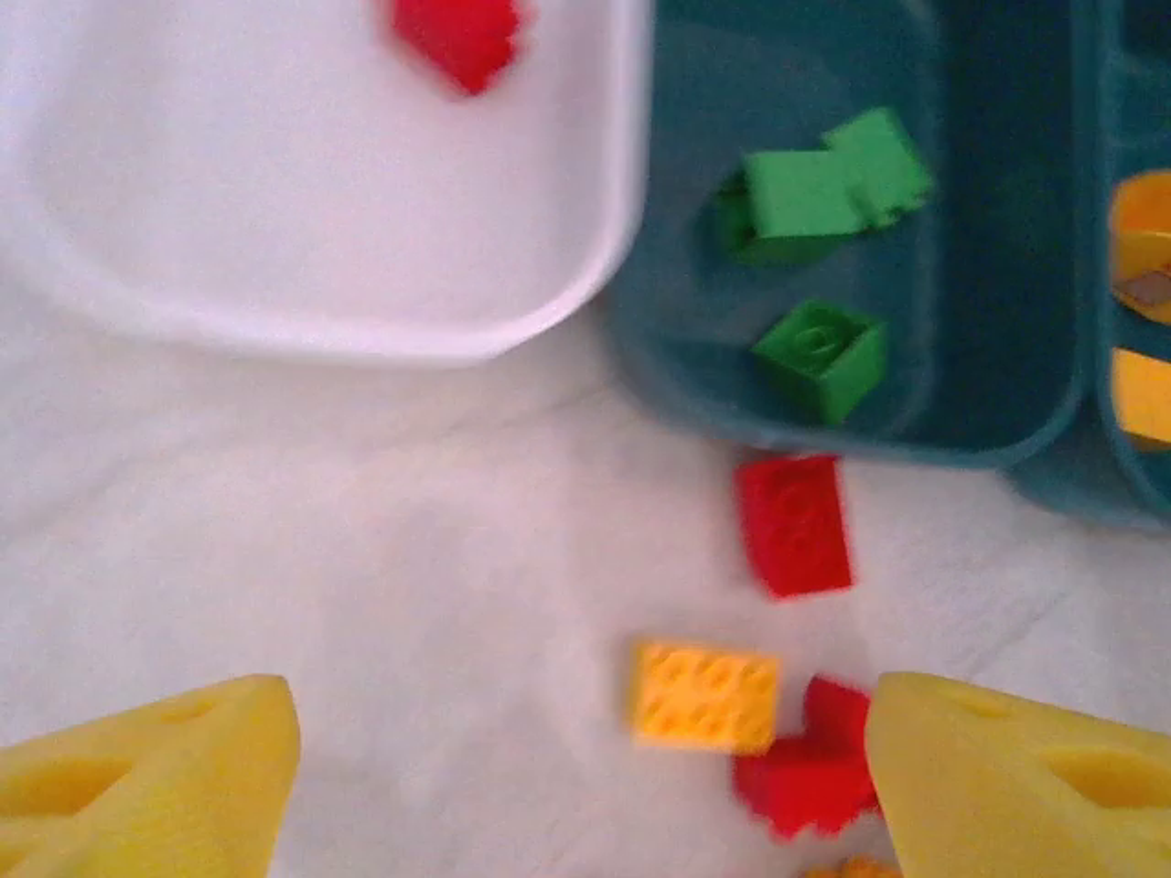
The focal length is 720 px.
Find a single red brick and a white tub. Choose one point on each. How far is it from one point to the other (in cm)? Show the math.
Single red brick: pixel (458, 37), depth ≈ 24.1 cm
White tub: pixel (275, 202), depth ≈ 24.6 cm
Gap across the image ≈ 8.4 cm
Depth gap = 24.6 - 24.1 = 0.5 cm
Total distance = sqrt(gap across the image^2 + depth gap^2) = sqrt(8.4^2 + 0.5^2) = 8.4 cm
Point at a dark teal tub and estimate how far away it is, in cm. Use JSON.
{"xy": [988, 275], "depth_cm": 27.3}
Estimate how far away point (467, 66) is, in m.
0.25
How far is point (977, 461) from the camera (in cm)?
21.7
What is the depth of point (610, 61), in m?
0.21
